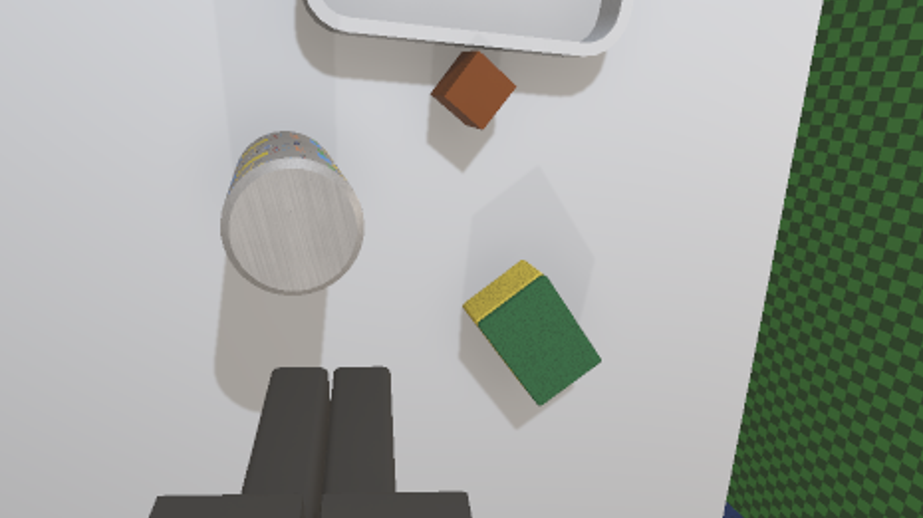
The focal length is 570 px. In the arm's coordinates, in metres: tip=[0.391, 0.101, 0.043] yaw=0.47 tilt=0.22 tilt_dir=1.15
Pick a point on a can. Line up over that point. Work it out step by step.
Can: at (290, 217)
Spot straight below the gripper: (301, 234)
Gap right in the picture ≈ -0.004 m
Gap up in the picture ≈ 0.009 m
Picture right, in the arm's axes = (cos(yaw), sin(yaw)) = (cos(0.47), sin(0.47)) = (0.892, 0.453)
Picture up, in the arm's axes = (-sin(yaw), cos(yaw)) = (-0.453, 0.892)
Move = gap right × picture right + gap up × picture up = -0.004 × (0.892, 0.453) + 0.009 × (-0.453, 0.892) = (-0.008, 0.006) m
Target = tip + move = (0.391, 0.101) + (-0.008, 0.006) = (0.383, 0.107) m
Distance to move = √((-0.008)² + 0.006²) = 0.010 m
Lined up before moving (within 0.02 m)? 0.010 < 0.02, so yes
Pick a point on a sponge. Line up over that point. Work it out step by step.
Sponge: at (532, 332)
Spot straight below the gripper: (301, 234)
Gap right in the picture ≈ 0.162 m
Gap up in the picture ≈ -0.103 m
Picture right, in the arm's axes = (cos(yaw), sin(yaw)) = (cos(0.47), sin(0.47)) = (0.892, 0.453)
Picture up, in the arm's axes = (-sin(yaw), cos(yaw)) = (-0.453, 0.892)
Move = gap right × picture right + gap up × picture up = 0.162 × (0.892, 0.453) + (-0.103) × (-0.453, 0.892) = (0.191, -0.018) m
Target = tip + move = (0.391, 0.101) + (0.191, -0.018) = (0.582, 0.083) m
Distance to move = √(0.191² + (-0.018)²) = 0.192 m
Lined up before moving (within 0.02 m)? 0.192 ≥ 0.02, so no
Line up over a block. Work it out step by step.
Block: at (473, 90)
Spot straight below the gripper: (301, 234)
Gap right in the picture ≈ 0.110 m
Gap up in the picture ≈ 0.060 m
Picture right, in the arm's axes = (cos(yaw), sin(yaw)) = (cos(0.47), sin(0.47)) = (0.892, 0.453)
Picture up, in the arm's axes = (-sin(yaw), cos(yaw)) = (-0.453, 0.892)
Move = gap right × picture right + gap up × picture up = 0.110 × (0.892, 0.453) + 0.060 × (-0.453, 0.892) = (0.071, 0.103) m
Target = tip + move = (0.391, 0.101) + (0.071, 0.103) = (0.462, 0.204) m
Distance to move = √(0.071² + 0.103²) = 0.125 m
Lined up before moving (within 0.02 m)? 0.125 ≥ 0.02, so no
